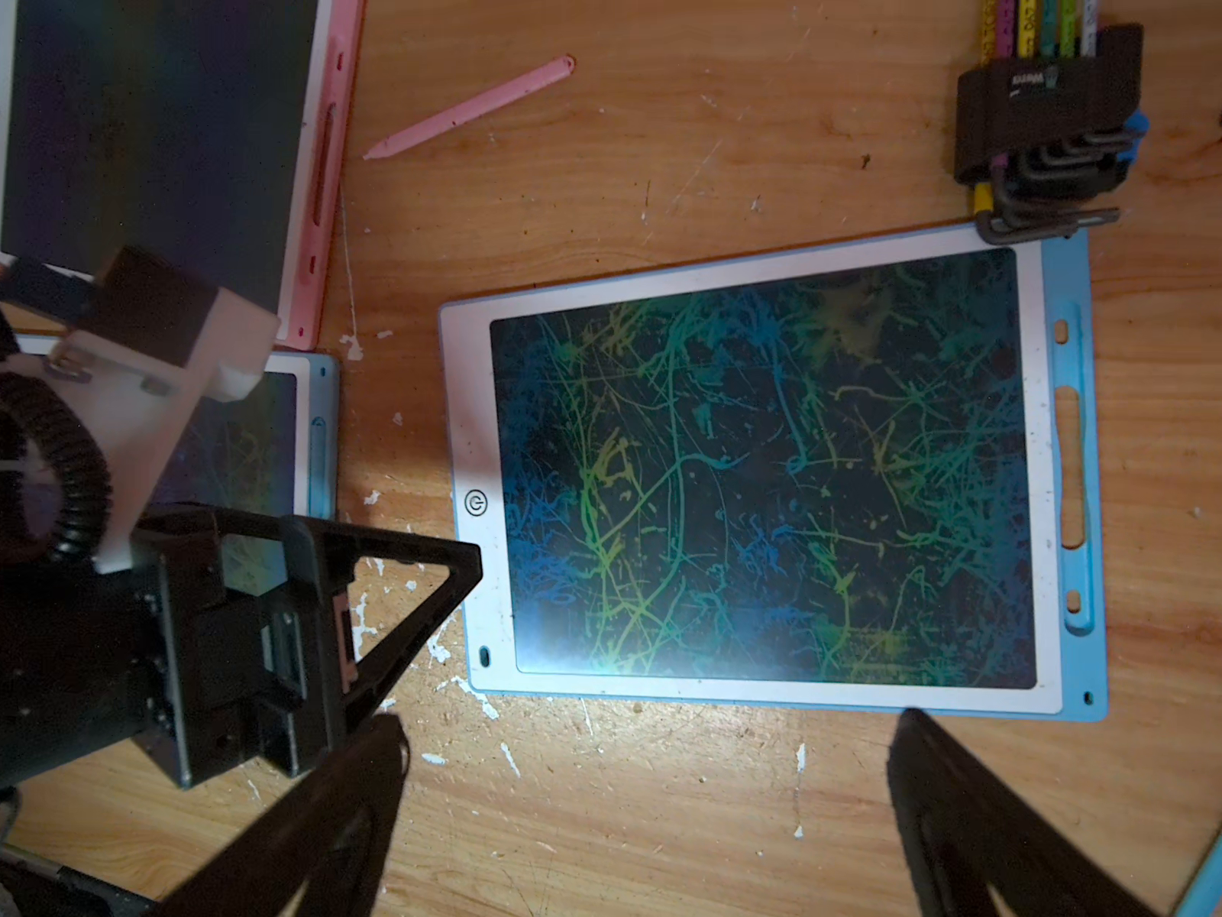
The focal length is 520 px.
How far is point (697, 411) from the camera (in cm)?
23.6
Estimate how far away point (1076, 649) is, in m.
0.203
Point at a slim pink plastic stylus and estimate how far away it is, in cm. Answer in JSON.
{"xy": [470, 108], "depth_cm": 25.8}
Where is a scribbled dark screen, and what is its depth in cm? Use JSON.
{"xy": [764, 468], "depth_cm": 23.0}
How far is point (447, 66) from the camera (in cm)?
26.1
